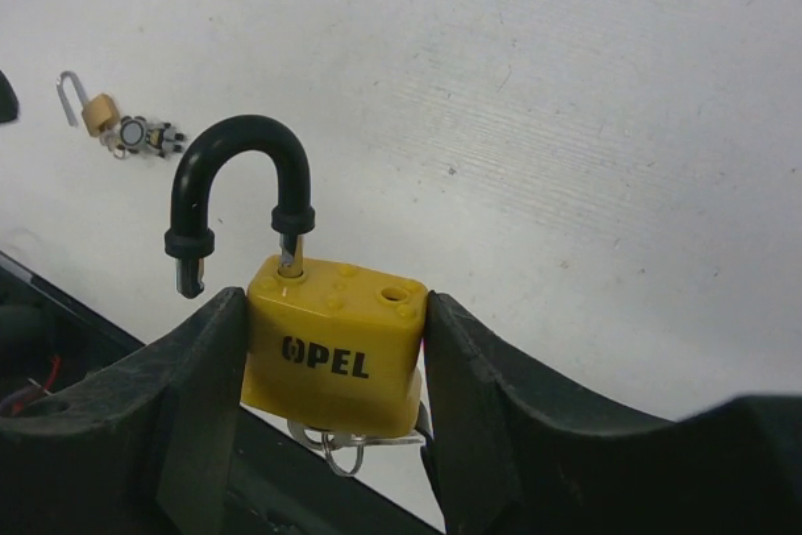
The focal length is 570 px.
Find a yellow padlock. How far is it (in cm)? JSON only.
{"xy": [336, 318], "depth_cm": 13.1}
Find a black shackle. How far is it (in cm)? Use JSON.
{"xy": [244, 133], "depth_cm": 11.9}
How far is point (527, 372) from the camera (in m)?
0.091
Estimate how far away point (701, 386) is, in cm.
32.5
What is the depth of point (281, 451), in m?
0.420
